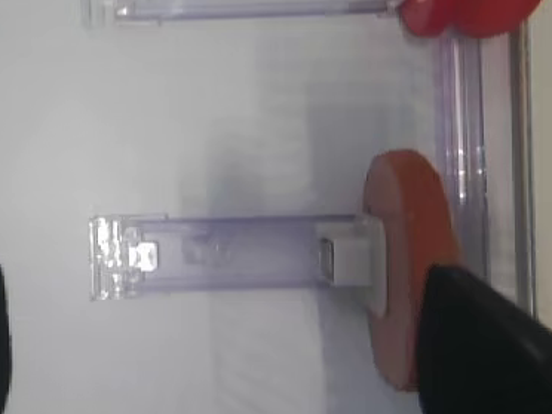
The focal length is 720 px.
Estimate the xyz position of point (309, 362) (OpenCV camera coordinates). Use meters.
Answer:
(0.015, 0.073, 0.357)

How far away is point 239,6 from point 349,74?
0.062 meters

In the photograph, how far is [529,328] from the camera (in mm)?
99

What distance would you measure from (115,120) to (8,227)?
71mm

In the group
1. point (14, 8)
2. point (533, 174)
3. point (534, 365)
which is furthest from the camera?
point (533, 174)

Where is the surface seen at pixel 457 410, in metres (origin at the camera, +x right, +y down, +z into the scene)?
(0.025, 0.028, 0.109)

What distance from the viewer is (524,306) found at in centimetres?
36.2

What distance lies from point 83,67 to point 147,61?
0.100ft

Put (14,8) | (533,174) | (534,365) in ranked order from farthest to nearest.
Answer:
(533,174)
(14,8)
(534,365)

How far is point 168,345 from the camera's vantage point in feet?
1.149

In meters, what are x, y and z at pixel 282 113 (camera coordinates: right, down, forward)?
(0.003, -0.044, 0.345)

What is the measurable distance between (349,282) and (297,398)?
0.253 feet

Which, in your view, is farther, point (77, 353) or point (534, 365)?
point (77, 353)

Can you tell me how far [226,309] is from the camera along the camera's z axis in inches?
13.82

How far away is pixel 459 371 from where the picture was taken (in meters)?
0.107

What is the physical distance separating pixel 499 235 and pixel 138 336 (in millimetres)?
176

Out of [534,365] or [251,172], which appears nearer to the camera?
[534,365]

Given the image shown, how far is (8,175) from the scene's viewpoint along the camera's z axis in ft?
1.104

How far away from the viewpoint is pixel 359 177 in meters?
0.351

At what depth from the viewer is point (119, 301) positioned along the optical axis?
1.136 feet

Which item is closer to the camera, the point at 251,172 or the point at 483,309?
the point at 483,309

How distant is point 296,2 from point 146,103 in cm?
8.6

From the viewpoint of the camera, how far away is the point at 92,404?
35.0cm
